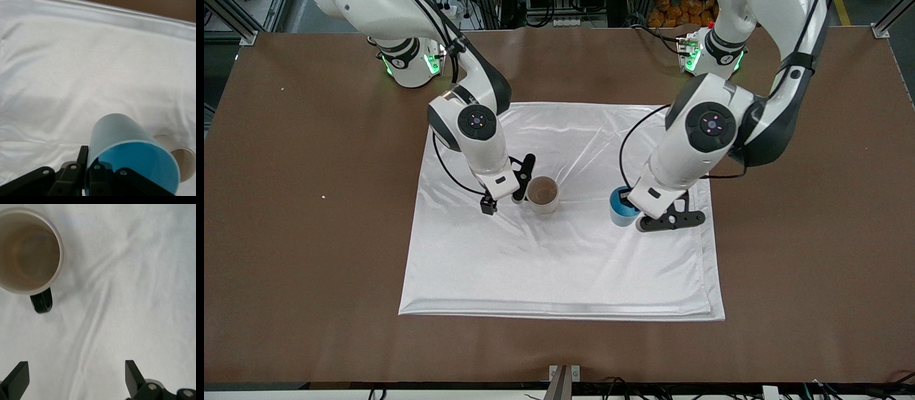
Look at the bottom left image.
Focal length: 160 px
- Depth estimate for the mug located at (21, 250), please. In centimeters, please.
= 25.0
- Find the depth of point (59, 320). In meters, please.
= 0.280
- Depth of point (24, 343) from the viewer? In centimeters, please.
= 28.1
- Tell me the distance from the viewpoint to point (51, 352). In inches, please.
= 11.4
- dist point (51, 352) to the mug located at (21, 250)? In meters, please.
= 0.180
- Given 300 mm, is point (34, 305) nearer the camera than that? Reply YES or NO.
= YES
